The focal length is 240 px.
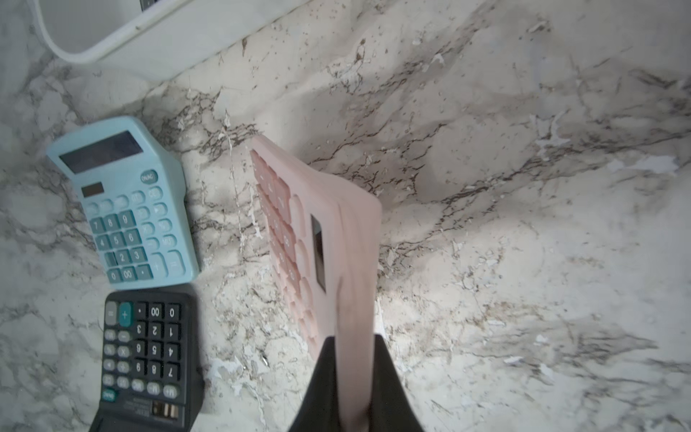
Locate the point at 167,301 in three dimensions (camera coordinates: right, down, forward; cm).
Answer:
(-17.6, 7.9, 23.5)

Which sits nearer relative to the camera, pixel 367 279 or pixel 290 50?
pixel 367 279

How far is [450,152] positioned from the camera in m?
0.173

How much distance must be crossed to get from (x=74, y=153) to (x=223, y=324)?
0.657 ft

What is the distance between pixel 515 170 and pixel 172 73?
0.952ft

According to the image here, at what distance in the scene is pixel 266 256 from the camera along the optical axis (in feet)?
0.715

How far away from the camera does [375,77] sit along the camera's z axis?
18.2 centimetres

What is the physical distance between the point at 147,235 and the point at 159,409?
153 mm

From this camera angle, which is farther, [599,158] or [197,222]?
[197,222]

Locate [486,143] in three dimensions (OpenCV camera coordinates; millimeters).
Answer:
(96, -45, 166)

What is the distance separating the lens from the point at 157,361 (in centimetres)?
23.2

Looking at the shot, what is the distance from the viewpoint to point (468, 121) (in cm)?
16.8

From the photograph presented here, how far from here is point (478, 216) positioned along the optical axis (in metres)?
0.170

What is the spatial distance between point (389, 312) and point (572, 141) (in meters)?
0.164

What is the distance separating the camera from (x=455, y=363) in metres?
0.180

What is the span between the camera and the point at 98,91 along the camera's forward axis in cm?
26.2

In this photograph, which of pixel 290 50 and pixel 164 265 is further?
pixel 164 265
